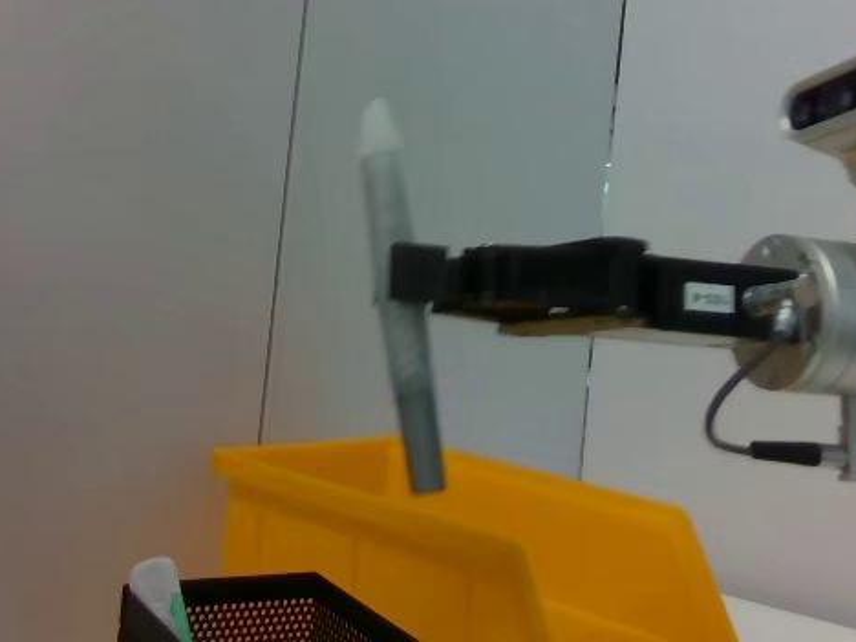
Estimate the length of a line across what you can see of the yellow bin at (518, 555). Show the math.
Actual span ≈ 22.1 cm
Edges: (225, 540), (697, 540)
Span in pixels = 697 − 225 = 472 px
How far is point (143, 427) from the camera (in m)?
0.553
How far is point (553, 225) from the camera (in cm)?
87.2
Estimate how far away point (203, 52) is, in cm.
57.1
